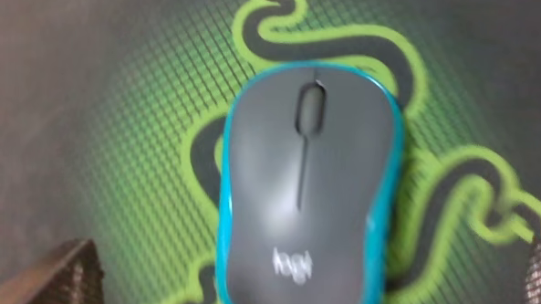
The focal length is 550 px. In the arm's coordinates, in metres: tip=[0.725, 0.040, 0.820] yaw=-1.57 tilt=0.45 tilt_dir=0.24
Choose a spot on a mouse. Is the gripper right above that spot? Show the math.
Mouse: at (311, 161)
Where the gripper would land: (321, 247)
Error right in the picture ≈ -0.004 m
Error up in the picture ≈ 0.026 m
Picture right, in the arm's axes = (cos(yaw), sin(yaw)) = (cos(-1.57), sin(-1.57)) = (0.001, -1.000)
Picture up, in the arm's axes = (-sin(yaw), cos(yaw)) = (1.000, 0.001)
Move = error right × picture right + error up × picture up = -0.004 × (0.001, -1.000) + 0.026 × (1.000, 0.001) = (0.026, 0.004) m
Target = tip + move = (0.725, 0.040) + (0.026, 0.004) = (0.751, 0.044) m
Length of the move = √(0.026² + 0.004²) = 0.026 m
Lined up (within 0.02 m)? 0.026 ≥ 0.02, so no
